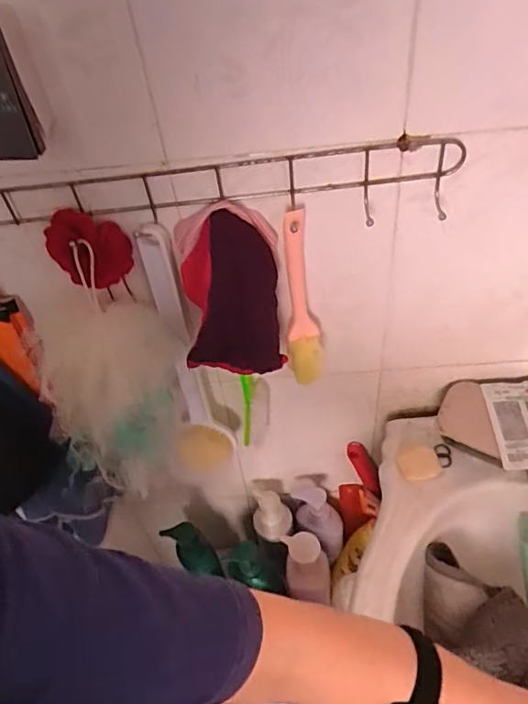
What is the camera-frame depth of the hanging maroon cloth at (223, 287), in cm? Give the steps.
Edge pixels: (225, 200), (237, 374)
True span across the line of sight ≈ 15.8 cm
Span in pixels = sqrt((237 - 225)^2 + (374 - 200)^2) = 174 px
Focal length ≈ 550 px
Depth = focal length * true span / span in pixels = 550 * 15.8 / 174 = 49.9 cm
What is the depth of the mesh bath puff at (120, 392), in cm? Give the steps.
Edge pixels: (119, 301), (119, 487)
True span across the line of sight ≈ 18.9 cm
Span in pixels = 487 - 301 = 186 px
Depth = focal length * true span / span in pixels = 550 * 18.9 / 186 = 55.9 cm
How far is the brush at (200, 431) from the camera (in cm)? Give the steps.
Edge pixels: (135, 230), (213, 471)
True span across the line of sight ≈ 26.9 cm
Span in pixels = sqrt((213 - 135)^2 + (471 - 230)^2) = 253 px
Depth = focal length * true span / span in pixels = 550 * 26.9 / 253 = 58.5 cm
